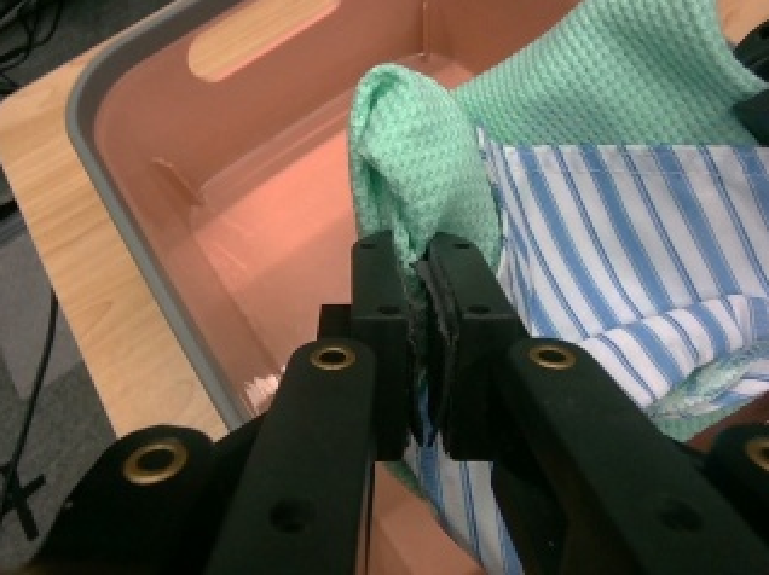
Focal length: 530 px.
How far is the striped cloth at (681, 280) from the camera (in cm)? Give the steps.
Physical size ≈ 6.8 cm
Edges: (676, 415), (686, 149)
Apparent size = √((686 - 676)² + (415 - 149)²) = 266 px
Depth = focal length · physical size / apparent size = 530 · 6.8 / 266 = 13.5 cm
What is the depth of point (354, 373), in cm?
7.0
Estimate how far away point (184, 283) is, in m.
0.183
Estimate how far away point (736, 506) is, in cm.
5.4
